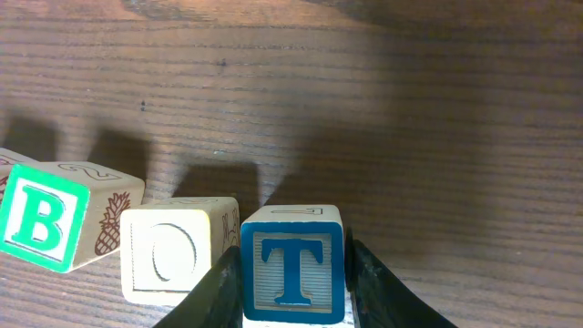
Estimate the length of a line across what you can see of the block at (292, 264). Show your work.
True span ≈ 2.9 cm
Edges: (242, 264), (342, 264)
Apparent span = 342 − 242 = 100 px
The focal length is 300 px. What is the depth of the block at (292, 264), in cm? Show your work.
Depth = focal length × true span / apparent span = 300 × 2.9 / 100 = 8.7 cm
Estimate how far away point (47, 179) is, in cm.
9.5
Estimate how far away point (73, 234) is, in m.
0.094
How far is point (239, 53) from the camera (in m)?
0.117
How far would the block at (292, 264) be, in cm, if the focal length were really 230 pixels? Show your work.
Depth = focal length × true span / apparent span = 230 × 2.9 / 100 = 6.7 cm
